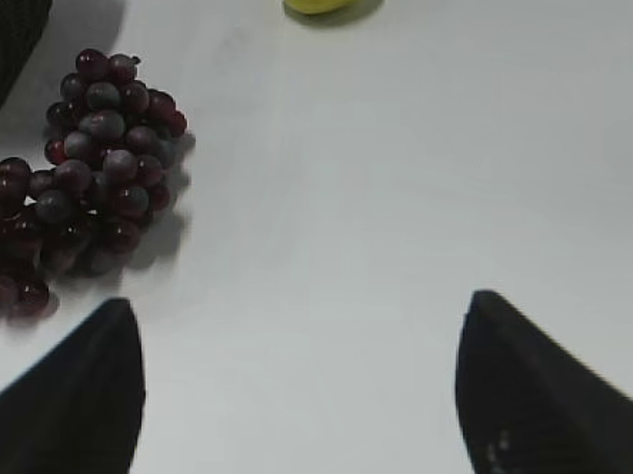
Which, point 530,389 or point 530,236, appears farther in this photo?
point 530,236

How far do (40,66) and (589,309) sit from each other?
40.9cm

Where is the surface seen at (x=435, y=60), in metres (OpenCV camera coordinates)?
(0.086, -0.128, 0.506)

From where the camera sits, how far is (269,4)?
550mm

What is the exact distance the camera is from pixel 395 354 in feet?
1.22

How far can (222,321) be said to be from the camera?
386 mm

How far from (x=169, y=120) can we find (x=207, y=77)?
0.235 feet

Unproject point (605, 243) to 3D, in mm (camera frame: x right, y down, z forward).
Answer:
(167, 3, 408)

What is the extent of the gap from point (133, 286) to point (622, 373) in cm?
26.5

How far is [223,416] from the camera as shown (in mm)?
354

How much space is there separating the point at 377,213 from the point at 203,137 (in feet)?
0.43

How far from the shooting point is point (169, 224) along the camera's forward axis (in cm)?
42.5

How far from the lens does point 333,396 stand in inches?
14.12

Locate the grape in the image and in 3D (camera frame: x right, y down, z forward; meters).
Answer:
[50, 184], at (-0.144, -0.028, 0.380)

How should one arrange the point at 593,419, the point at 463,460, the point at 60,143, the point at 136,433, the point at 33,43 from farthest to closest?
1. the point at 33,43
2. the point at 60,143
3. the point at 463,460
4. the point at 136,433
5. the point at 593,419

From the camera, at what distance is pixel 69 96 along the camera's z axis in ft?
1.39

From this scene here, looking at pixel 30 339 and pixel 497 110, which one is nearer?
pixel 30 339

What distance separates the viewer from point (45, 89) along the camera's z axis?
0.50 meters
